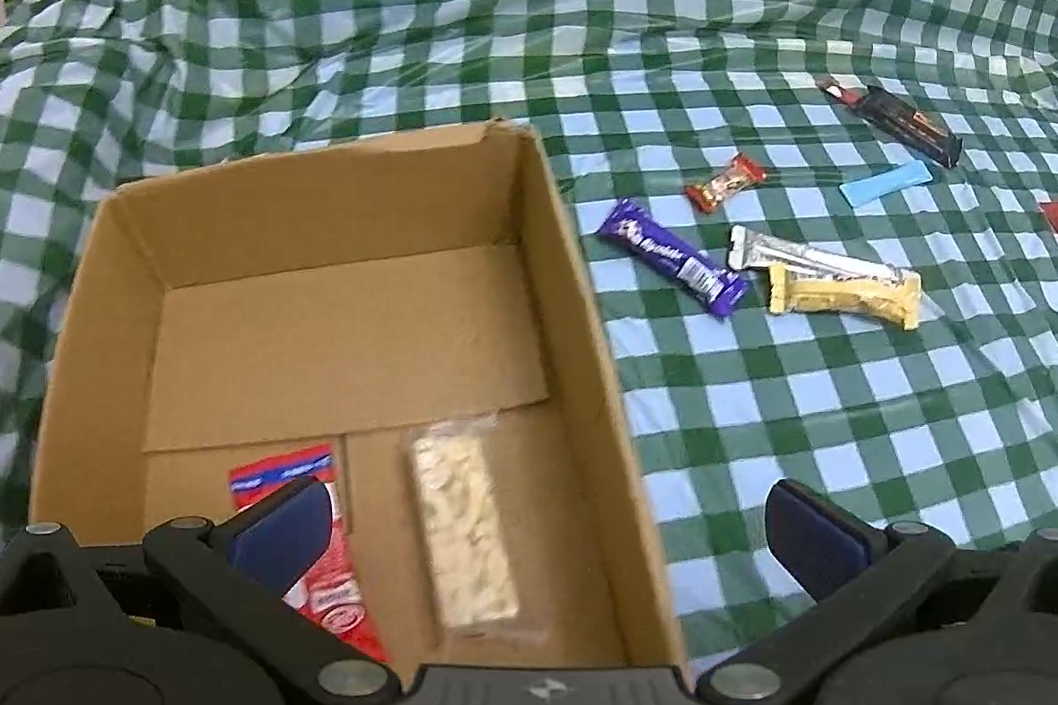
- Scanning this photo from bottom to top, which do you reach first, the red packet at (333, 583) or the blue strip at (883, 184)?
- the red packet
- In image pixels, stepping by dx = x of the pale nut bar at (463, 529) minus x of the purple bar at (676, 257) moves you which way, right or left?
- left
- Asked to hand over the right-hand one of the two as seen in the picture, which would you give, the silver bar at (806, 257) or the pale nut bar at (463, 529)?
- the silver bar
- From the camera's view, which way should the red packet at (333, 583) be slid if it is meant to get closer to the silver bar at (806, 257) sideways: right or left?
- right
